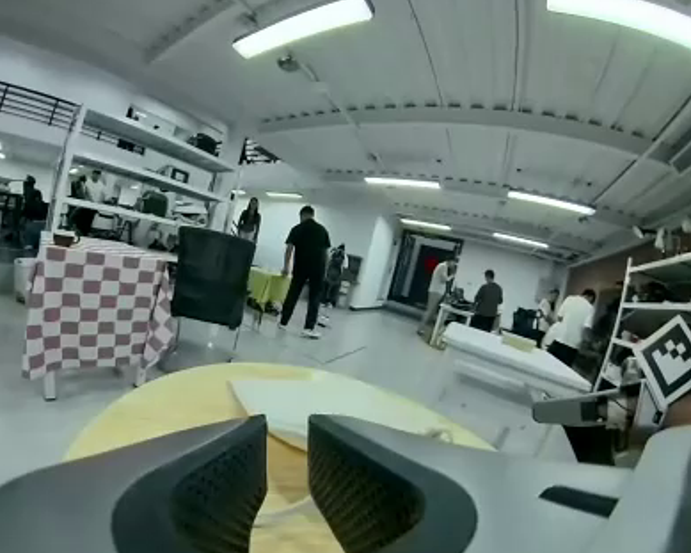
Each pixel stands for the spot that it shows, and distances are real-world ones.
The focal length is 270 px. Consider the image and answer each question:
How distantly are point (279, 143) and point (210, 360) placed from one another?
3.84m

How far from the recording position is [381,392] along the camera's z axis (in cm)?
53.9

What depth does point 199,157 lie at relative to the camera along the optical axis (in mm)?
2736

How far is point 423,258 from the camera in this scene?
6028 millimetres

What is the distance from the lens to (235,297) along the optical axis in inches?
63.15

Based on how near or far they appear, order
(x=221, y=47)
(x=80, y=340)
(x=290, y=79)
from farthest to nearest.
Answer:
(x=290, y=79)
(x=221, y=47)
(x=80, y=340)

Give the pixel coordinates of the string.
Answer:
(288,511)

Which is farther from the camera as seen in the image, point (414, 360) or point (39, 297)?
point (414, 360)

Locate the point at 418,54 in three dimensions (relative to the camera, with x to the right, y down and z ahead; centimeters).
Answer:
(74.5, -198.2, 208.2)

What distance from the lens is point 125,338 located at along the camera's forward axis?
106.2 centimetres

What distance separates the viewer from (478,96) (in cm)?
246.1

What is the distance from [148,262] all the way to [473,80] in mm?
3105

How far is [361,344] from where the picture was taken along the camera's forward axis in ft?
12.43

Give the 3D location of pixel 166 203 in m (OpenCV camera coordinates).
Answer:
(-1.896, -0.823, 2.436)

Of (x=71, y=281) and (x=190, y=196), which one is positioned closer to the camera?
(x=71, y=281)

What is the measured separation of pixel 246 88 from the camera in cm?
294.5

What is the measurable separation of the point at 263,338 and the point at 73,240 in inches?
86.43

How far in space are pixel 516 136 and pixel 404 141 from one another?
4.982 feet
